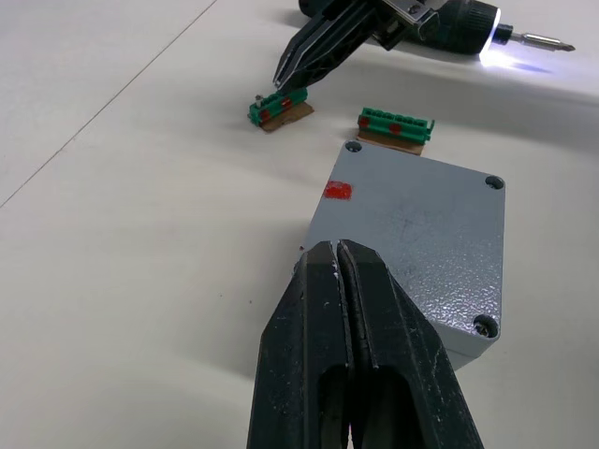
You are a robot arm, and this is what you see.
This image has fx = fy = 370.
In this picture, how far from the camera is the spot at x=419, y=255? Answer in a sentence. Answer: The spot at x=419, y=255 sits 131 millimetres from the camera.
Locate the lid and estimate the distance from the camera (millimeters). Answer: x=422, y=243, 135 millimetres
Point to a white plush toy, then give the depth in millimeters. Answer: I can't tell, because I don't see any white plush toy.
